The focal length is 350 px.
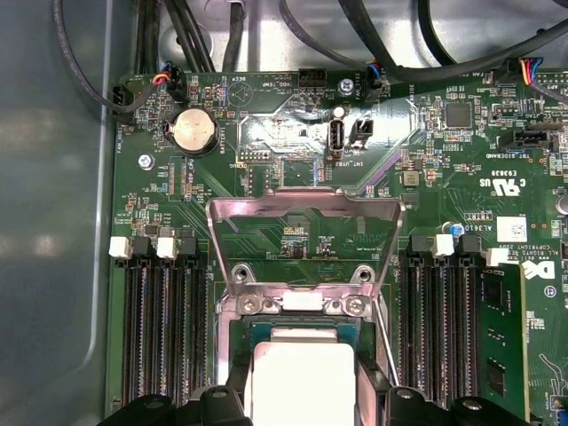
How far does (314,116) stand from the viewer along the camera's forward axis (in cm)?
16.5

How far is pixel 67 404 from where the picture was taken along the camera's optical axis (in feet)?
0.46

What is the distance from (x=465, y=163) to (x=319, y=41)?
9.6 centimetres

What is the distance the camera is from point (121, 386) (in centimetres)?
15.8

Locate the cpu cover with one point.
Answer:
[265,205]

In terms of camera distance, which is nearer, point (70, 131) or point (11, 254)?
point (11, 254)

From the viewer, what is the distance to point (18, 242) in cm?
11.4

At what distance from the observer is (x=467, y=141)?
161 mm

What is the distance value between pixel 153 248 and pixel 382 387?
0.346 ft

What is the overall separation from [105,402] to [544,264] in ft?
0.69

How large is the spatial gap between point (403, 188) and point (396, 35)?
0.08 m

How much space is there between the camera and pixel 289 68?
18.1 centimetres

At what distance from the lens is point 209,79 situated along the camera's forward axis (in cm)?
16.9

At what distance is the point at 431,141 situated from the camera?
162 mm

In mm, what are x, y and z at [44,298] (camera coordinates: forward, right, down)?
(126, -87, 30)

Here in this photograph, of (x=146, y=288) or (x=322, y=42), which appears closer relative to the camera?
(x=146, y=288)

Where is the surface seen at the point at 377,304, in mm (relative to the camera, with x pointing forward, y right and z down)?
(154, 41, 39)

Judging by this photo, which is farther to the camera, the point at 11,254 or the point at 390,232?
the point at 390,232
